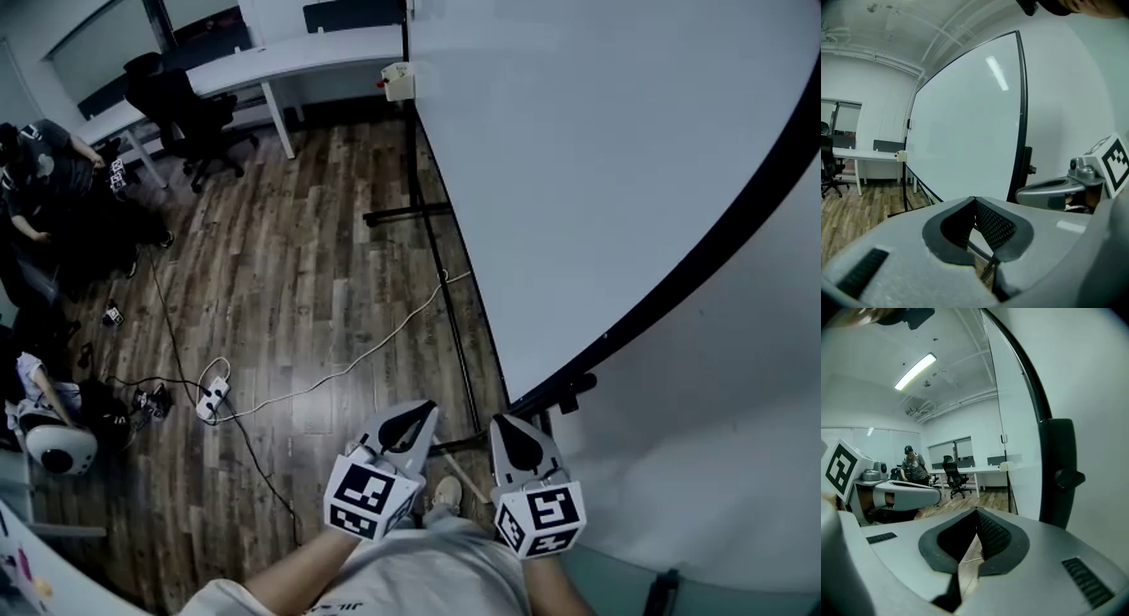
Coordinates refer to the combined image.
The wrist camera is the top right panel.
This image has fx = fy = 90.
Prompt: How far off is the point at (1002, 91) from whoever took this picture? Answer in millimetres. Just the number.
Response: 264

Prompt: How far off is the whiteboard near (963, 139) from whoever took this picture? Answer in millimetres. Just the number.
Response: 355

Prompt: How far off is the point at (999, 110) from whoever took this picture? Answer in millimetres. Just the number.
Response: 269

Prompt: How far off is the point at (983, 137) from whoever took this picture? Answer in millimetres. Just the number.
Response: 301

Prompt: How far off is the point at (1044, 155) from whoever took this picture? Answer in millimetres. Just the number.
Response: 473

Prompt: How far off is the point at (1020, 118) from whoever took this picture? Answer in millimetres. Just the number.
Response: 226

